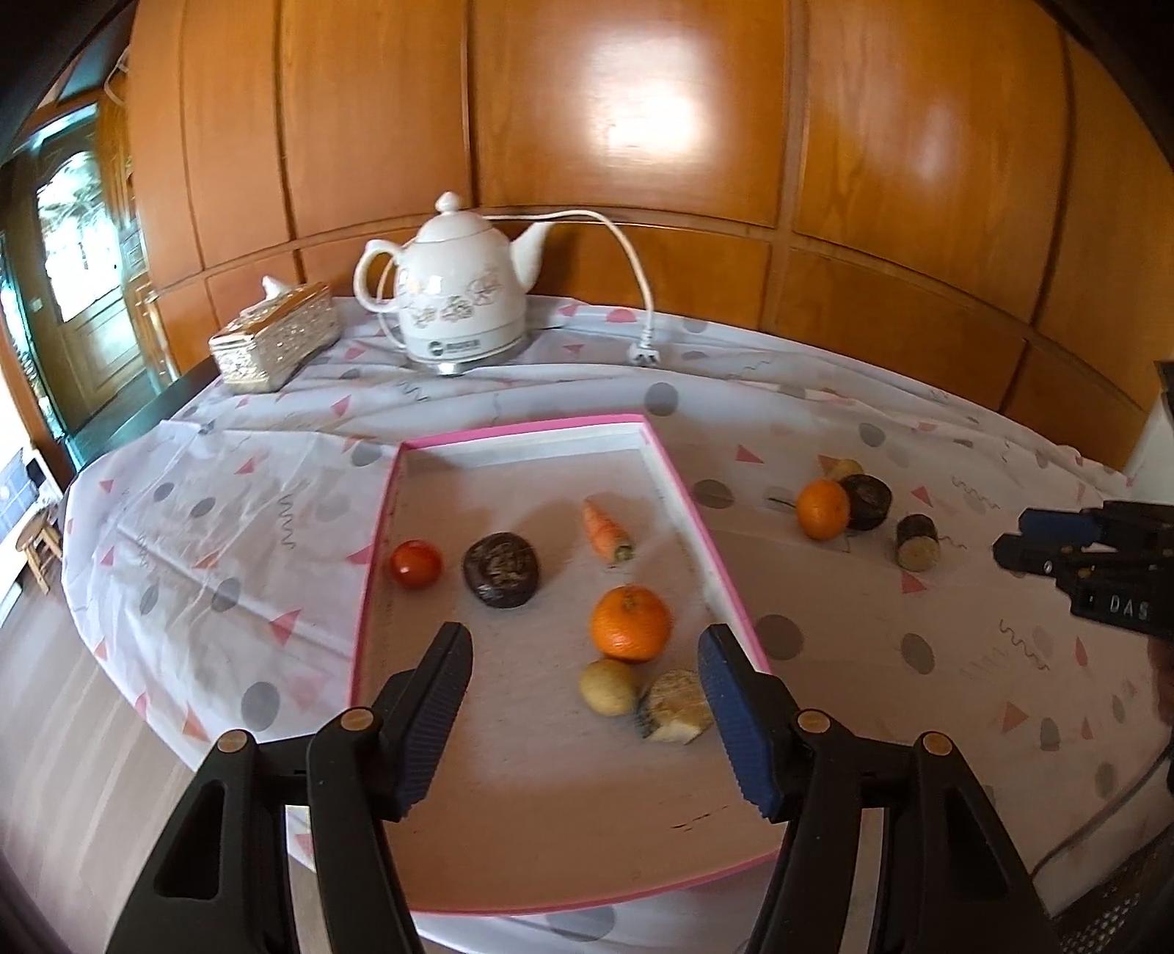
(1) Placing ten identical items end to end, which would make the longer row: ten of the woven tissue box at (x=275, y=336) or the dark round fruit at (x=499, y=568)?
Solution: the woven tissue box
(2) If the length of the woven tissue box at (x=275, y=336) is found by multiplying the length of the small yellow fruit at (x=605, y=684) by some factor, would a factor smaller than 1 be wrong?
Solution: yes
